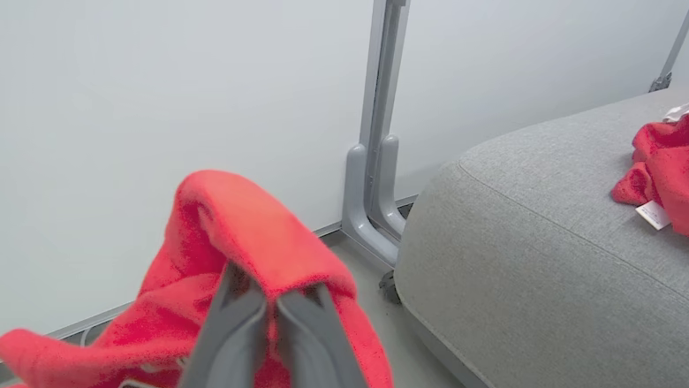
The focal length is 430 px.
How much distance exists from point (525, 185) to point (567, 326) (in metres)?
0.15

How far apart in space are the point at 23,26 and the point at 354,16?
44.3 centimetres

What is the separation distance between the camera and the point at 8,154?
0.45 metres

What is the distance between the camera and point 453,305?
552 mm

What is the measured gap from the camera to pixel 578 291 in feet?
1.40

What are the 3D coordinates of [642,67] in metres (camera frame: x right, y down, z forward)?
(0.821, -0.349, 1.307)

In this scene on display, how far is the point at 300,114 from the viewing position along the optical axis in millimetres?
689

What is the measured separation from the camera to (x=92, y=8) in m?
0.44

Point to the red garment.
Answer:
[238, 243]

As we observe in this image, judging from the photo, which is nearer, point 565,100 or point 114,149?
point 114,149

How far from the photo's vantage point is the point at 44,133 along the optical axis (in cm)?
46.5

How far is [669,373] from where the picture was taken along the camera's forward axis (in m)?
0.37

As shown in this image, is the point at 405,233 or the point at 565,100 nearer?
the point at 405,233

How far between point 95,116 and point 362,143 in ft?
1.51

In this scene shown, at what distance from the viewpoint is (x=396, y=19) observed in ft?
2.35

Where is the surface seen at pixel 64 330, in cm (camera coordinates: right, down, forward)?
(-42.1, 20.6, 58.8)

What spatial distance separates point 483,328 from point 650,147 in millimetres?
256

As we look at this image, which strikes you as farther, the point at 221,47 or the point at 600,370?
the point at 221,47
